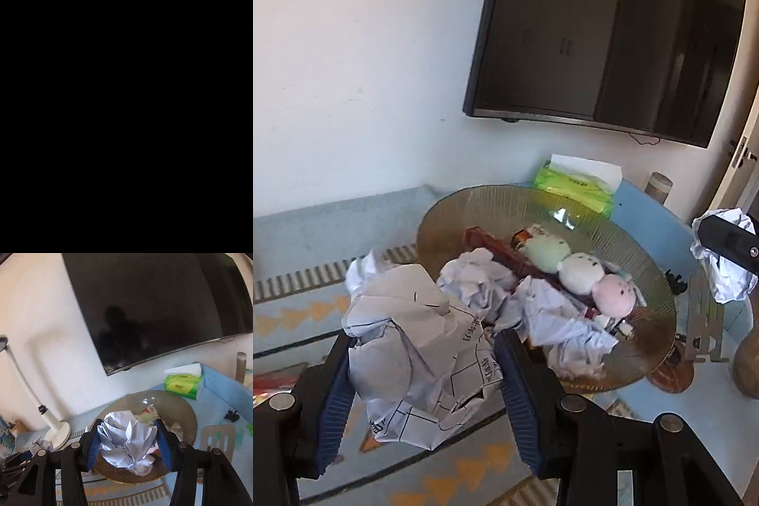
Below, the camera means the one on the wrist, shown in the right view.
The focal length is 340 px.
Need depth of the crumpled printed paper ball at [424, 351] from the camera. About 96 mm from the camera.
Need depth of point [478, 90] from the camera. About 313 mm from the camera.
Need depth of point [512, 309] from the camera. About 264 mm from the camera.
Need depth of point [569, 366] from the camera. About 272 mm from the camera.
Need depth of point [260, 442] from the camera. About 48 mm from the camera.
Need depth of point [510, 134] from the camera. About 525 mm from the camera.
